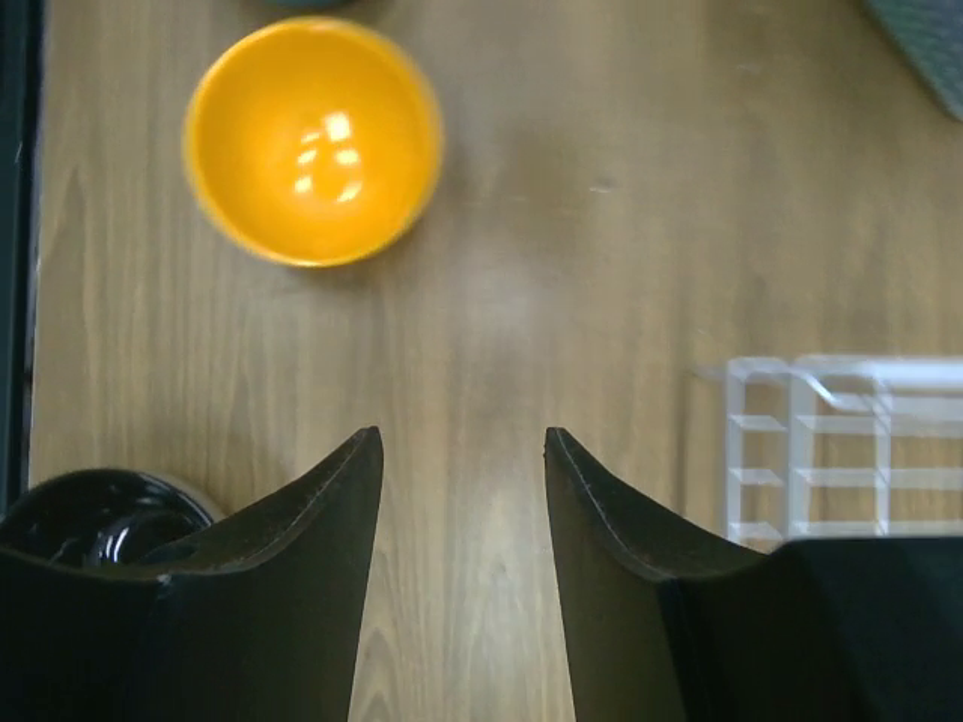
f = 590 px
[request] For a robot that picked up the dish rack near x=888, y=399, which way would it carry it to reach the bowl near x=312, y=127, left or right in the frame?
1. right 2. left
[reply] 2
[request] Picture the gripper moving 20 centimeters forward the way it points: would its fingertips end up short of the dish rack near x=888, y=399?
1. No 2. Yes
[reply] 1
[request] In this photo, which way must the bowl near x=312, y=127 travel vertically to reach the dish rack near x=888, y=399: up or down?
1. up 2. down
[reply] 2
